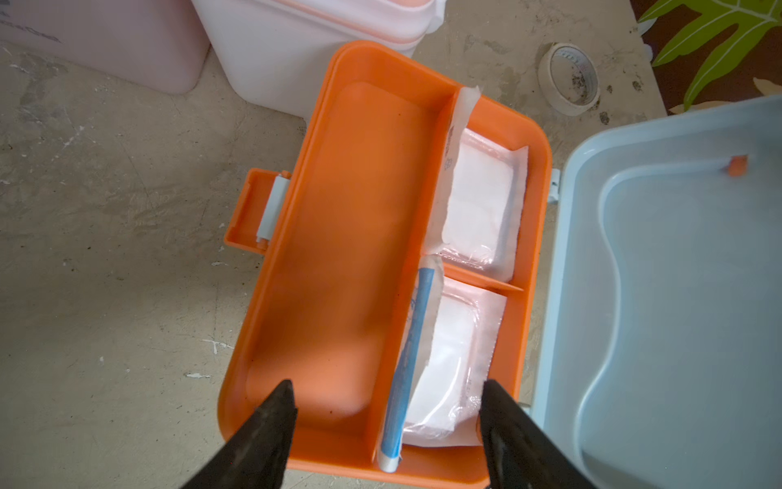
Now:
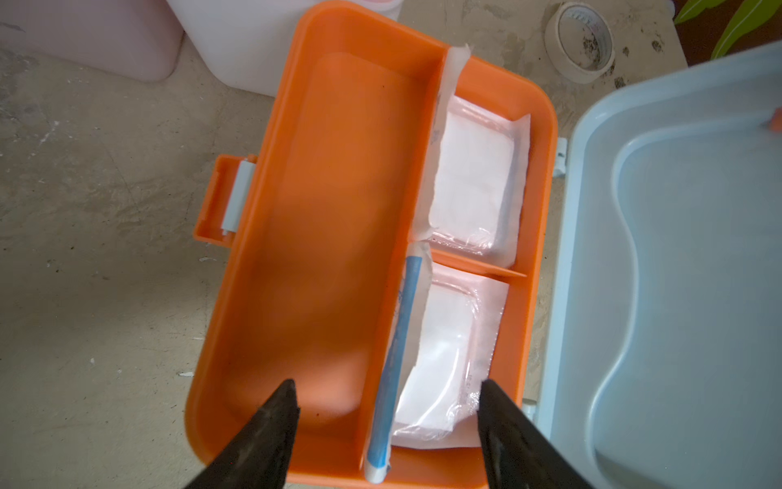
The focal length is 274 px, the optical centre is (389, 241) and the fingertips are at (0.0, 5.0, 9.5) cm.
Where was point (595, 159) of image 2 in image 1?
[583, 189]
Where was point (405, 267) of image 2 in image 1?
[417, 277]
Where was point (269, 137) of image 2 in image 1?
[303, 156]
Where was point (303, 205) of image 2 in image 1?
[326, 217]
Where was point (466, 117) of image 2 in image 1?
[471, 145]
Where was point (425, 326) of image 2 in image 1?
[436, 331]
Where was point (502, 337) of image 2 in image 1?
[500, 345]
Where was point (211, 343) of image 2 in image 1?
[244, 341]
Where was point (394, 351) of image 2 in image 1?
[407, 353]
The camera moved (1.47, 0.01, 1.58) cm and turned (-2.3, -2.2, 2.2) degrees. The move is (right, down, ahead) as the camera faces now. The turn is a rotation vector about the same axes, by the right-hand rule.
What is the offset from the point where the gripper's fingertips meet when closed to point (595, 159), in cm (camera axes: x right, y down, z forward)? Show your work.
Match in image 1: (583, 189)
Lens distortion: small
With the camera's turn undone = (583, 189) rotated by (2.3, 2.2, -2.2) degrees = (599, 168)
Parallax in y = 168 - 159 = 9 px, too small to triangulate
Depth ≈ 16.4 cm
Right of the camera ≈ 12.4 cm
Down from the camera ≈ -4.6 cm
Offset = (right, down, depth) - fingertips = (12.4, -4.6, 16.4) - (0.0, 5.0, 9.5) = (12.4, -9.6, 6.9) cm
If I closed now, would that point be between the fingertips? no
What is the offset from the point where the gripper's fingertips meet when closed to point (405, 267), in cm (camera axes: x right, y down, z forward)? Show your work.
Match in image 1: (417, 277)
Lens distortion: small
With the camera's turn undone = (417, 277) rotated by (2.3, 2.2, -2.2) degrees = (429, 265)
Parallax in x = 429 - 405 = 24 px
Pixels from centre = 429 - 389 = 40 px
Depth = (focal length * move right - pixels from centre * move ahead) / parallax = (274 * 1.47 - 40 * 1.58) / 24 = (402.78 - 63.2) / 24 = 339.58 / 24 = 14.1 cm
Right of the camera = (x - centre x) * depth / focal length = (405 - 389) * 14.1 / 274 = 0.8 cm
Down from the camera = (y - centre y) * depth / focal length = (267 - 241) * 14.1 / 274 = 1.3 cm
Offset = (right, down, depth) - fingertips = (0.8, 1.3, 14.1) - (0.0, 5.0, 9.5) = (0.8, -3.7, 4.6) cm
If I closed now, would that point be between the fingertips? no
